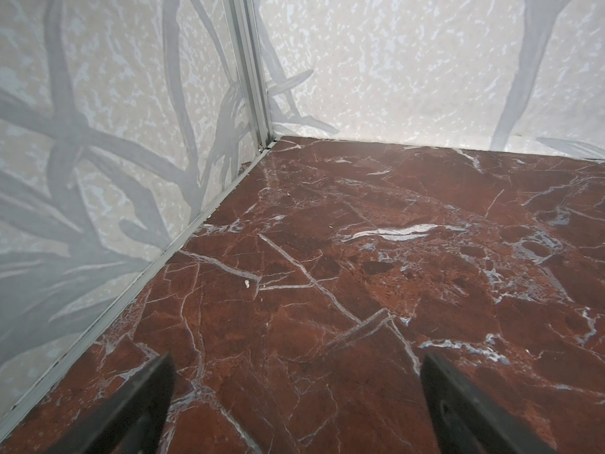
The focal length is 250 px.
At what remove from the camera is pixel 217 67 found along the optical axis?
0.384m

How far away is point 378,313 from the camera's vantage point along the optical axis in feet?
0.670

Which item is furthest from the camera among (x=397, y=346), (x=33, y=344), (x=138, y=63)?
(x=138, y=63)

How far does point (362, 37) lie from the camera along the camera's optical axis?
363 millimetres

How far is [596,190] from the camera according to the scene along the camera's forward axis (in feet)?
0.916

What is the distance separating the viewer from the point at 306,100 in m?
0.446

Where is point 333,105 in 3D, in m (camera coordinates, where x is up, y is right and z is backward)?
(0.195, 0.053, -0.435)

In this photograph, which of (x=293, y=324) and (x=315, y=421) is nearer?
(x=315, y=421)

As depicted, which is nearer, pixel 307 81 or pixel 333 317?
pixel 333 317

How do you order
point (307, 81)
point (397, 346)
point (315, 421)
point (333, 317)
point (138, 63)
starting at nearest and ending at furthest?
point (315, 421) < point (397, 346) < point (333, 317) < point (138, 63) < point (307, 81)

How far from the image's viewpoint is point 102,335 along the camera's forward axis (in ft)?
0.699

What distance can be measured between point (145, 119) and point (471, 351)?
38.2cm

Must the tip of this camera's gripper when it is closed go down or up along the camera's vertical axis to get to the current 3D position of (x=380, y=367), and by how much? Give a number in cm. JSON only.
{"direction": "down", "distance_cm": 4.0}

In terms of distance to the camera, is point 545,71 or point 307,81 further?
point 307,81

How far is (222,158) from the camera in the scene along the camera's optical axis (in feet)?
1.409

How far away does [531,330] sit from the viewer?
0.184 metres

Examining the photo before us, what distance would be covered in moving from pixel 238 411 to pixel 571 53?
48.7cm

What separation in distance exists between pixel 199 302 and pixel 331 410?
0.450ft

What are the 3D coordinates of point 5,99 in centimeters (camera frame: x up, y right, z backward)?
(9.3, -23.1, -19.2)

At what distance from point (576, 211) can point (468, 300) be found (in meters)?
0.168

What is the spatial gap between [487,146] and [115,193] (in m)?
0.506

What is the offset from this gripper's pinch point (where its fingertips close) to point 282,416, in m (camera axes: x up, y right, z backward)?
(-0.062, -0.010, -0.067)

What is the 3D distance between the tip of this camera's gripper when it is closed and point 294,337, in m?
0.107

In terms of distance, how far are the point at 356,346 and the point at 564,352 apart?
0.136 m

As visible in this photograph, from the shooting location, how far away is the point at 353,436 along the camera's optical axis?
15.2 centimetres

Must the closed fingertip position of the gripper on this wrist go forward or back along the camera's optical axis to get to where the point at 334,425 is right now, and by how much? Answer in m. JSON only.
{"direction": "forward", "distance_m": 0.061}

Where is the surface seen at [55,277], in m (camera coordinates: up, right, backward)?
(-0.045, -0.238, -0.240)
